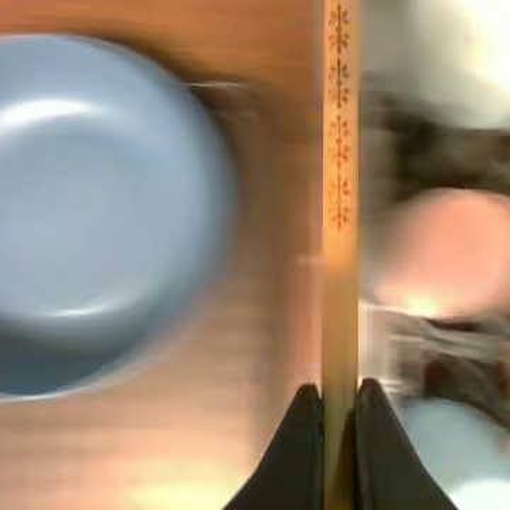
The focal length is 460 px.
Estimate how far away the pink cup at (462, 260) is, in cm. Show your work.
Physical size ≈ 6.3 cm
Opposite edges: (444, 318), (485, 193)
Size in the image = √((485 - 444)² + (318 - 193)²) = 132 px
Distance from the camera = focal length × physical size / size in the image = 460 × 6.3 / 132 = 22.0 cm
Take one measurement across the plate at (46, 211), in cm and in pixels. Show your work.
Physical size ≈ 20.0 cm
Opposite edges: (55, 36), (55, 394)
Size in the image = 394 - 36 = 358 px
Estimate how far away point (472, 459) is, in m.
0.242
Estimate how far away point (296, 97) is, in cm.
32.2
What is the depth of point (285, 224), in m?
0.310
